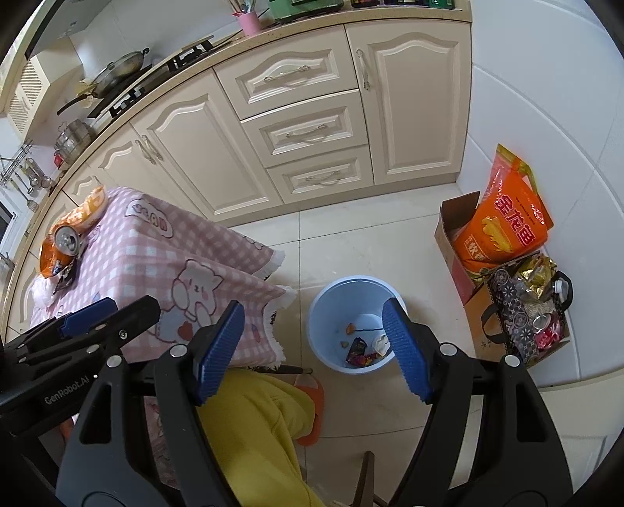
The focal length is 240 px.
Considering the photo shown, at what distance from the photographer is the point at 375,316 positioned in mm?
764

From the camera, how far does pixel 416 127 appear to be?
2.452ft

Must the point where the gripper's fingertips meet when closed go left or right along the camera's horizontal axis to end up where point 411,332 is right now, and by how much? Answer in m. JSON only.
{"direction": "right", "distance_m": 0.038}

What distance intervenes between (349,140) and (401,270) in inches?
20.16

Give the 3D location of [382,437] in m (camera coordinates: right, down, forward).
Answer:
(0.216, 0.617, 0.543)

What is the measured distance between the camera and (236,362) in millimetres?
278

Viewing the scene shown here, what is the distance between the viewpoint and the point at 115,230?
228 mm

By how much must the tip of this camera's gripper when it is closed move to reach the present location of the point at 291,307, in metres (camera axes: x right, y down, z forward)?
(-0.085, 0.216, 0.757)

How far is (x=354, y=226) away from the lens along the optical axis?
1.008m

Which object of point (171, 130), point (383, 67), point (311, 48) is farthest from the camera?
point (171, 130)

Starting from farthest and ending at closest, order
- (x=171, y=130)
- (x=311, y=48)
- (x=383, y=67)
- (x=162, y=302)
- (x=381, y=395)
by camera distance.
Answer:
(x=171, y=130) > (x=381, y=395) > (x=383, y=67) > (x=311, y=48) > (x=162, y=302)

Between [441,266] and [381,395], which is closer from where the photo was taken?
[381,395]

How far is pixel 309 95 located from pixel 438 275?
76.2 centimetres

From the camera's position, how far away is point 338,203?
3.593 ft

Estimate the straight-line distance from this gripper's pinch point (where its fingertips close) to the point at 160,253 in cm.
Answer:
19.4

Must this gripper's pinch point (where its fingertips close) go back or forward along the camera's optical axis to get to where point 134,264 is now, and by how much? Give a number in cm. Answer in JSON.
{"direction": "forward", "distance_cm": 6.6}

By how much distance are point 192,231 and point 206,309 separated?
0.163 m

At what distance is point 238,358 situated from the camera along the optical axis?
27.8 centimetres

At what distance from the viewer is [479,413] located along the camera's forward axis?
48.5 cm

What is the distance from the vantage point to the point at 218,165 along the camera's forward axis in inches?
33.87

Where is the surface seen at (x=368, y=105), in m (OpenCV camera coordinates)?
(0.178, -0.440, 0.686)

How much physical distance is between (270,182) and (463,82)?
847 millimetres

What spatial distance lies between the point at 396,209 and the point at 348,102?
509 millimetres

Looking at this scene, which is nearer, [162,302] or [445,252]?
[162,302]

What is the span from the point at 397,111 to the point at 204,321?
0.807 meters

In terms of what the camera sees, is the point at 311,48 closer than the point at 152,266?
No

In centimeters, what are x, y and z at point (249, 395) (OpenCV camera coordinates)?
(-9.6, 23.3, 29.9)
